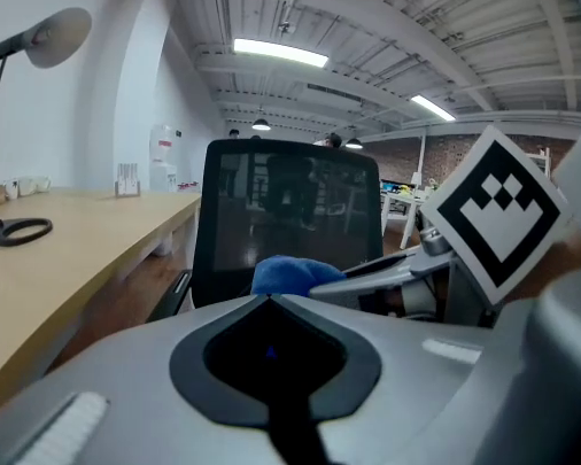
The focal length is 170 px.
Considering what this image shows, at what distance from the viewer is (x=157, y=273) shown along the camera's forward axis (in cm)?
116.7

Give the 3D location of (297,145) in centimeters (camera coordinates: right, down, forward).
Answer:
(2.5, -23.4, 43.4)

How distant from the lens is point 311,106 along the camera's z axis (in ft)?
12.94

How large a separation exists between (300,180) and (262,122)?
169.65 inches

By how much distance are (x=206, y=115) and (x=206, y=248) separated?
4209mm

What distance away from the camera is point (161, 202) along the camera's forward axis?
483mm

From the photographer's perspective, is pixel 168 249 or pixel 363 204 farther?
pixel 168 249

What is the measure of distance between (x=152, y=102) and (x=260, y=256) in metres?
1.75

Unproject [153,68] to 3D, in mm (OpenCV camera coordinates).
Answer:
(-1144, -1408, 806)

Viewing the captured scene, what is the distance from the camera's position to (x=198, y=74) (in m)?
2.16

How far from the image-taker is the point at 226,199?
38.1cm

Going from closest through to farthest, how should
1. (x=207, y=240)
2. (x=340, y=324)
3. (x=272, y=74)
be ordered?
(x=340, y=324) → (x=207, y=240) → (x=272, y=74)

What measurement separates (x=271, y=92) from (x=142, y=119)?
374.4cm

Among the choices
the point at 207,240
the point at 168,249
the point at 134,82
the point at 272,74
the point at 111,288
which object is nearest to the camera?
the point at 111,288

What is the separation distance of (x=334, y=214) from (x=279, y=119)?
5043 millimetres

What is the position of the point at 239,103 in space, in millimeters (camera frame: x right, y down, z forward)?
(-1264, -3378, 3680)

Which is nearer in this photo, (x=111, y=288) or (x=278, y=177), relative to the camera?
(x=111, y=288)

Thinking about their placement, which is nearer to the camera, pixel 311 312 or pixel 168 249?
pixel 311 312

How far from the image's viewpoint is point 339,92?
3.08 meters

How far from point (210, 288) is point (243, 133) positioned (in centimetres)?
518.0

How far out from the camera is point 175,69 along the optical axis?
1438mm

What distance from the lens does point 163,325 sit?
2.52 inches

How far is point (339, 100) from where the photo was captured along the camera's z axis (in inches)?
131.80
